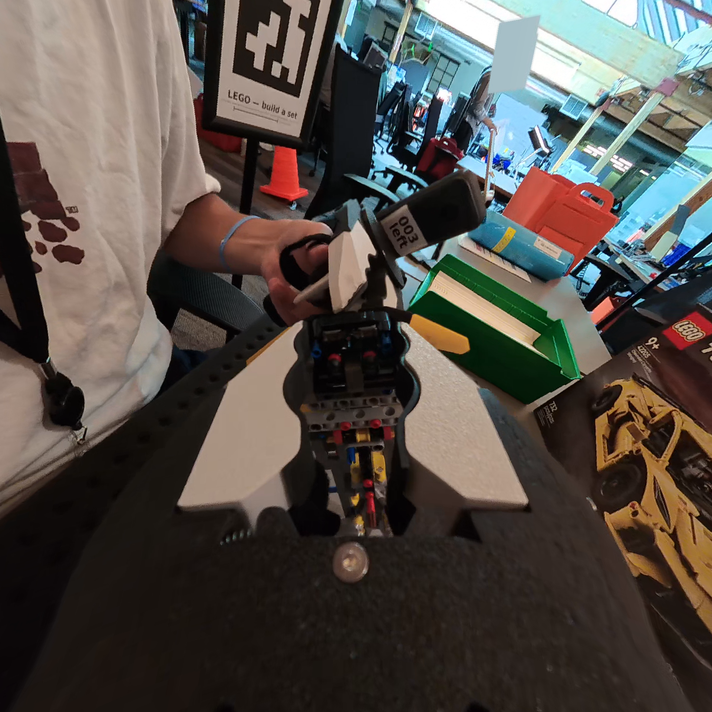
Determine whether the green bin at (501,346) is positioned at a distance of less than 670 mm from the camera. Yes.
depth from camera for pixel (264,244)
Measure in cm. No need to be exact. 33 cm or so.
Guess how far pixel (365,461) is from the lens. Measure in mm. It's 152 mm away.
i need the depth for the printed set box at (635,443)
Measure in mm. About 374 mm from the camera.
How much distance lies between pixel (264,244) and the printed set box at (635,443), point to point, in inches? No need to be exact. Looks like 20 in.
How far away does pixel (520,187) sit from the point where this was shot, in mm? I'd estimate 1398 mm.
